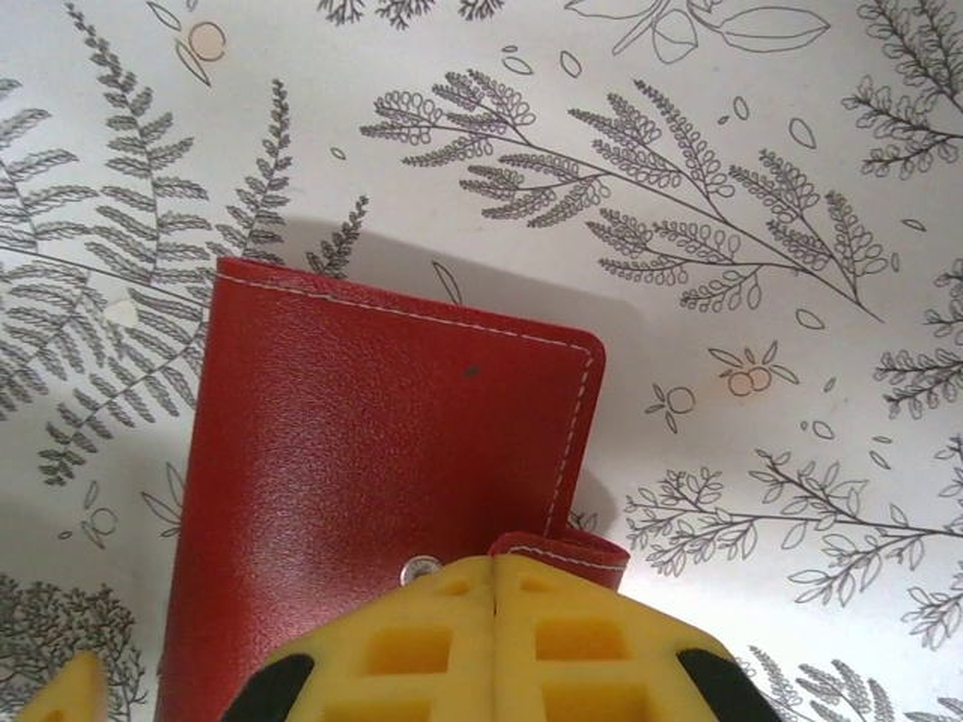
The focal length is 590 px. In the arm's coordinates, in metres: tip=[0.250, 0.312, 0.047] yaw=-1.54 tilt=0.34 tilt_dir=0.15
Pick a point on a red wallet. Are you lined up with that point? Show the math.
Red wallet: pixel (379, 429)
Where the gripper would land: (496, 535)
Gap right in the picture ≈ -0.021 m
Gap up in the picture ≈ 0.021 m
Picture right, in the arm's axes = (cos(yaw), sin(yaw)) = (cos(-1.54), sin(-1.54)) = (0.031, -1.000)
Picture up, in the arm's axes = (-sin(yaw), cos(yaw)) = (1.000, 0.031)
Move = gap right × picture right + gap up × picture up = -0.021 × (0.031, -1.000) + 0.021 × (1.000, 0.031) = (0.020, 0.022) m
New position = tip + move = (0.250, 0.312) + (0.020, 0.022) = (0.270, 0.334) m
Length of the move = √(0.020² + 0.022²) = 0.030 m
Lined up (within 0.02 m)? 0.030 ≥ 0.02, so no
